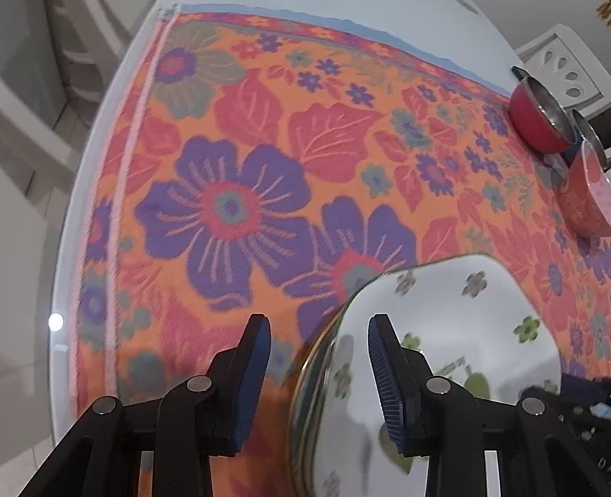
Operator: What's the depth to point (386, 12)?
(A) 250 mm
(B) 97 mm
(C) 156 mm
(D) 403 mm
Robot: (D) 403 mm
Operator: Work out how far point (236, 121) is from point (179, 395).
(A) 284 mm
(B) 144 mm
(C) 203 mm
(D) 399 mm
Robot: (C) 203 mm
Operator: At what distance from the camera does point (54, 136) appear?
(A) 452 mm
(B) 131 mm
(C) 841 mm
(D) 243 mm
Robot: (D) 243 mm
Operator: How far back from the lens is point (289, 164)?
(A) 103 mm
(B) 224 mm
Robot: (B) 224 mm
